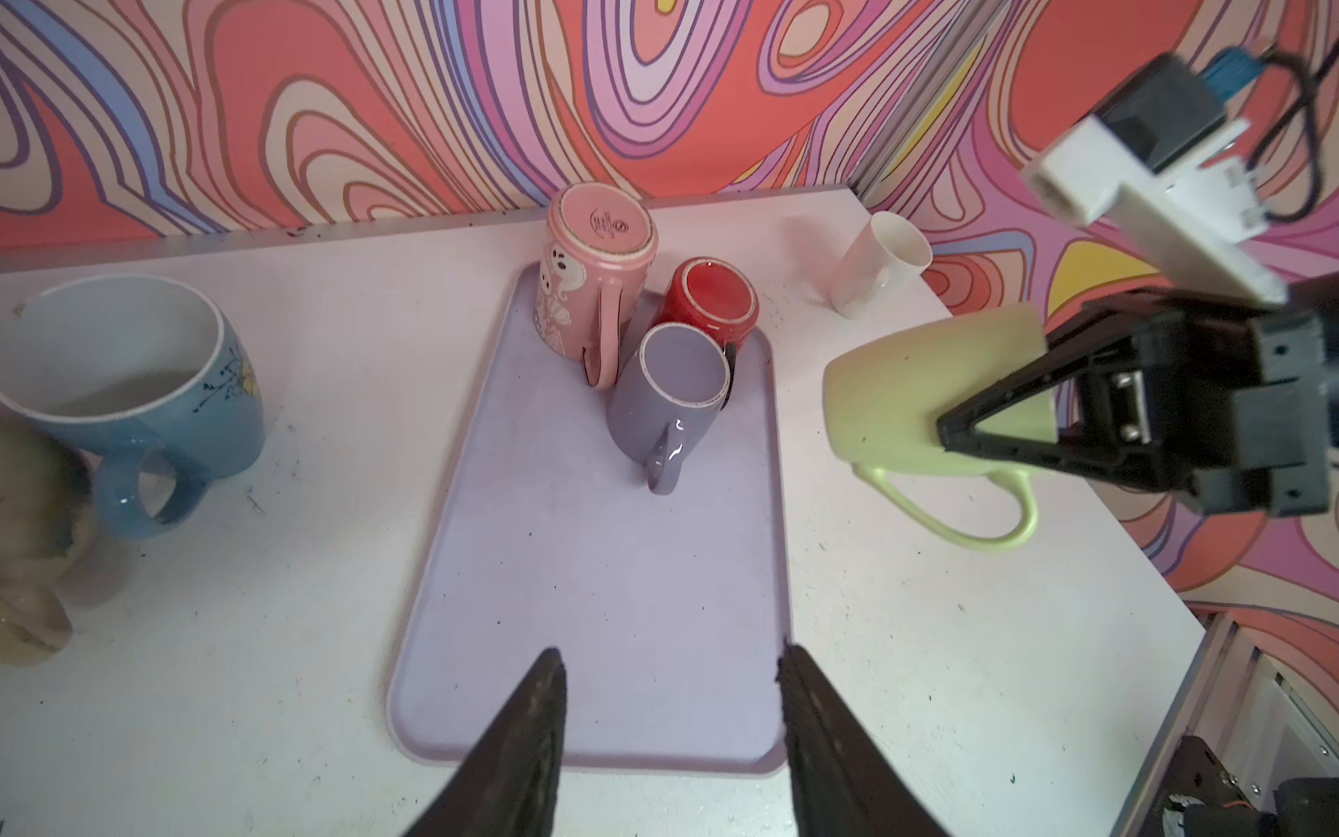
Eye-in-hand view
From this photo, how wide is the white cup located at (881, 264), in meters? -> 0.071 m
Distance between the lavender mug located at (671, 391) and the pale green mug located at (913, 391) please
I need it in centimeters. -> 16.1 cm
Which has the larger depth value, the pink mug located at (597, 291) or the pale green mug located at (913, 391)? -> The pink mug
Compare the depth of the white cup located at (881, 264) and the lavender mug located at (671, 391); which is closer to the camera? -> The lavender mug
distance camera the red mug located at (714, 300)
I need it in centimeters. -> 39.9 cm
